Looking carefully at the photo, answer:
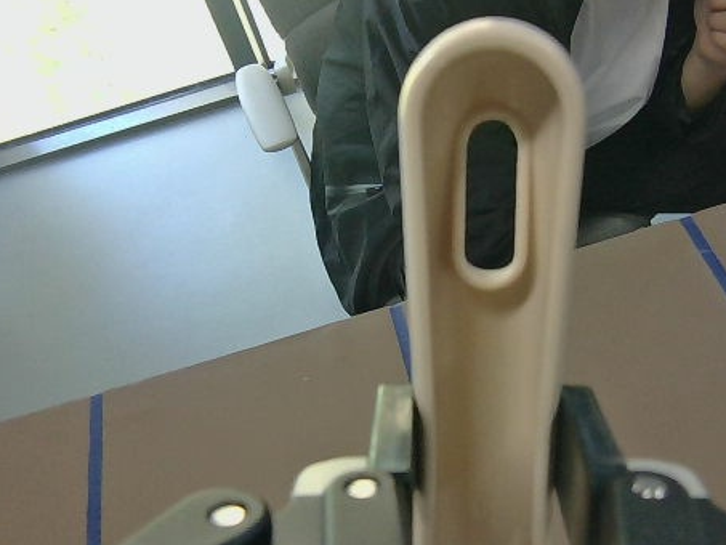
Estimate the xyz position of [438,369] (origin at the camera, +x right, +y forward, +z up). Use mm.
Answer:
(15, 149, -20)

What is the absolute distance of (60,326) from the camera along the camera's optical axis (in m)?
1.81

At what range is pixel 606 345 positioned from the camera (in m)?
0.51

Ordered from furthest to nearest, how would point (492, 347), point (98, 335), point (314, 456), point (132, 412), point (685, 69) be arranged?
point (98, 335) > point (685, 69) > point (132, 412) > point (314, 456) > point (492, 347)

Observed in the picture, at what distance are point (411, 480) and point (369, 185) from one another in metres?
0.89

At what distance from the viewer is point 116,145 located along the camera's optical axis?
224.4 centimetres

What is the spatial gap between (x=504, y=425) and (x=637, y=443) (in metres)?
0.35

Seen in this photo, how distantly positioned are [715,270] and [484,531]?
440 millimetres

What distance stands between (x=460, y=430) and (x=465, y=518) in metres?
0.02

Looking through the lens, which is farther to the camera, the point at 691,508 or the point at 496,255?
the point at 496,255

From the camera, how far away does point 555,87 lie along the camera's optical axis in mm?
117

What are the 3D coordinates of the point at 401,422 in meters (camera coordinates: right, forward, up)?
(0.007, 0.135, -0.027)

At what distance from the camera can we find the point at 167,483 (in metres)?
0.53

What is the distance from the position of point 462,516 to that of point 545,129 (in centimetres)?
8.7

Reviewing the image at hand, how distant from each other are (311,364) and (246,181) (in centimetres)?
149.3

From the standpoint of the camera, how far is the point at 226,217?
1924 mm

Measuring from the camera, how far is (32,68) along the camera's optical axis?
2.15m

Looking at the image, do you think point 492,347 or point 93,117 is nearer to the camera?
point 492,347

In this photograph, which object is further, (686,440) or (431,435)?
(686,440)

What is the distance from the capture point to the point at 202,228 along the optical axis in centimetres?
191.8

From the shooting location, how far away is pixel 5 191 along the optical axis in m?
2.22

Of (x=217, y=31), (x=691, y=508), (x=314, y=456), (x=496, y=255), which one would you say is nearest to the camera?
(x=691, y=508)

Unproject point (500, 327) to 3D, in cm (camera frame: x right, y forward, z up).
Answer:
(2.8, 14.7, -1.1)
